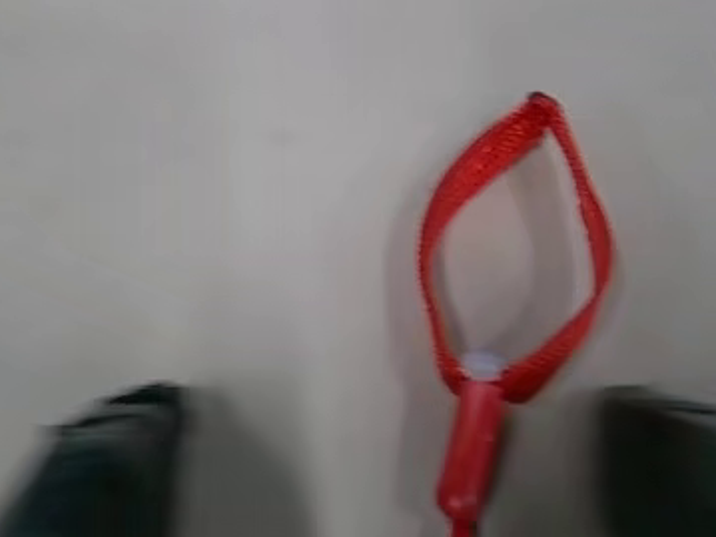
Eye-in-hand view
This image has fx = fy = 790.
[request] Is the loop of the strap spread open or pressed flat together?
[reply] The loop is spread open.
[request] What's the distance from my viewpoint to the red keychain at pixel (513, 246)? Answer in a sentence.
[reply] In camera coordinates, the red keychain at pixel (513, 246) has a depth of 11.4cm.
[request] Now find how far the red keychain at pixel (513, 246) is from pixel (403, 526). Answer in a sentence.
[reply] Pixel (403, 526) and the red keychain at pixel (513, 246) are 4.3cm apart.
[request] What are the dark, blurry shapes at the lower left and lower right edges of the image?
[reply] They appear to be the fingers of the gripper.
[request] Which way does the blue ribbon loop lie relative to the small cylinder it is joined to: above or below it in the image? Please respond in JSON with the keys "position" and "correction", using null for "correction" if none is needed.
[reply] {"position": "above", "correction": "The ribbon loop is red, not blue."}
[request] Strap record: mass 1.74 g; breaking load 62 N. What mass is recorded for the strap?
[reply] 1.74 g
